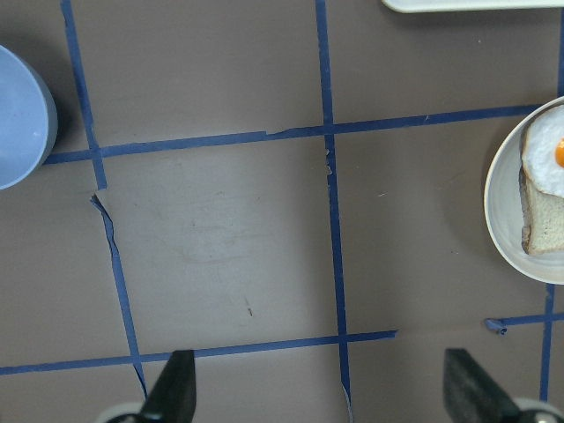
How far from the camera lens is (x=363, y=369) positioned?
1.584 feet

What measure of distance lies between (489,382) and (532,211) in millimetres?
364

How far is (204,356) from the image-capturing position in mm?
475

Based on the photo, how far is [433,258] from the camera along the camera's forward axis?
1.483 feet

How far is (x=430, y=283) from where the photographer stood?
0.459 meters

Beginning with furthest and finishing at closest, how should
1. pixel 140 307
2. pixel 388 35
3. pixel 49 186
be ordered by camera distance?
pixel 140 307, pixel 49 186, pixel 388 35

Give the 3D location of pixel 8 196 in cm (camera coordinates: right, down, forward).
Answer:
(-29.1, -1.5, 42.5)

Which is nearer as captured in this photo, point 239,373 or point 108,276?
point 108,276

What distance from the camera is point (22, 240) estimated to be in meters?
0.436

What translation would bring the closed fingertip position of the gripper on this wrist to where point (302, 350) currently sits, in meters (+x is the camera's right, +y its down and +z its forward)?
(0.008, 0.104, 0.315)

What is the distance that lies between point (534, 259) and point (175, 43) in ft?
1.436

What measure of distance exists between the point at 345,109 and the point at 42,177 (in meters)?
0.319

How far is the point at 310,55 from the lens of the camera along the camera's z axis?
0.400m

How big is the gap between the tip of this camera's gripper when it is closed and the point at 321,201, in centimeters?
28.3

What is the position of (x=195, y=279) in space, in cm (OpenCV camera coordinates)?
(-10.0, 7.6, 45.2)

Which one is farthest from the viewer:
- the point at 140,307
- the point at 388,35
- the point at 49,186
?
the point at 140,307

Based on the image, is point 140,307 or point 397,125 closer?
point 397,125

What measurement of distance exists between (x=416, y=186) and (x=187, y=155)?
24.2cm

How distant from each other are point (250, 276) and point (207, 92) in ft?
0.657

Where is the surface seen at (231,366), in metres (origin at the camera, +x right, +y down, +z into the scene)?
(-0.064, 0.182, 0.477)

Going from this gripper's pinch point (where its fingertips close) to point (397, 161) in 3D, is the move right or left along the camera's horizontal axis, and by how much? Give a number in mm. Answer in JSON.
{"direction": "right", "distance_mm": 104}

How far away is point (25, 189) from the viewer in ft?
1.390

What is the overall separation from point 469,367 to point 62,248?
0.432 metres

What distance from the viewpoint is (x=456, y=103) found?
0.414 metres

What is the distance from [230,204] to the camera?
1.420 feet

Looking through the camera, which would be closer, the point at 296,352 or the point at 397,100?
the point at 397,100

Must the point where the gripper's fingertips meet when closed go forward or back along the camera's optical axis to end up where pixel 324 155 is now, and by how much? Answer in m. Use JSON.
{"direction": "forward", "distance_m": 0.262}
